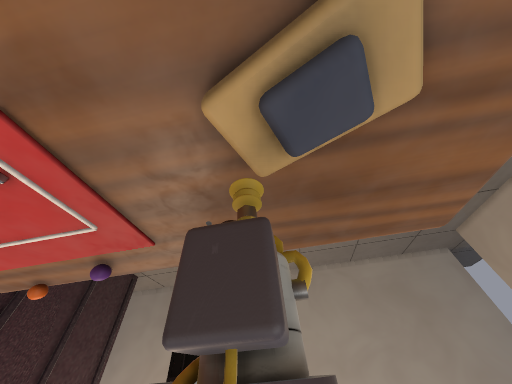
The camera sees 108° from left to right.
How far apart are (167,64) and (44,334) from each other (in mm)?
2136

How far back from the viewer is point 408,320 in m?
1.81

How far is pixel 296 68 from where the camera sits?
10.7 centimetres

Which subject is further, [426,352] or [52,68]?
[426,352]

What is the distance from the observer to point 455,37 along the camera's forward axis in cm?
12.1

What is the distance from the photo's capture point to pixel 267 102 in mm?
105

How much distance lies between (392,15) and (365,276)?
8.476 ft

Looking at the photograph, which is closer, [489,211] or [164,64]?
[164,64]

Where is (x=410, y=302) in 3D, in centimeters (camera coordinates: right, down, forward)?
(156.5, 111.9, 190.2)

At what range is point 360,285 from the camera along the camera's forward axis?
2.09 m

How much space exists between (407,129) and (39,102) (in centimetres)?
28.8

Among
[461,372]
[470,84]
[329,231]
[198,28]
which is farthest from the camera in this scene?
[461,372]

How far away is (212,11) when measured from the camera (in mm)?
105

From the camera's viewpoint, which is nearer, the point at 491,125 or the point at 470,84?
the point at 470,84

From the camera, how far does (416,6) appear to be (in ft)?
0.30

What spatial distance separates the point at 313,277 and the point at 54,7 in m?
2.54

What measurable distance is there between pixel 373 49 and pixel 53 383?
7.775ft

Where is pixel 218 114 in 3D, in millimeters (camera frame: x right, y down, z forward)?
(-24, -50, 122)

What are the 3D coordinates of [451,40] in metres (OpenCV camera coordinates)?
(0.127, -0.098, 0.122)

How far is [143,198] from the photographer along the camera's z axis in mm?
206

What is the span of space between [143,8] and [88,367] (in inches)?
97.44

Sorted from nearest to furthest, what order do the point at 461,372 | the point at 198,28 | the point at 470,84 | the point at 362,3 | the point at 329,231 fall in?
1. the point at 362,3
2. the point at 198,28
3. the point at 470,84
4. the point at 329,231
5. the point at 461,372

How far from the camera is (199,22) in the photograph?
0.11 meters
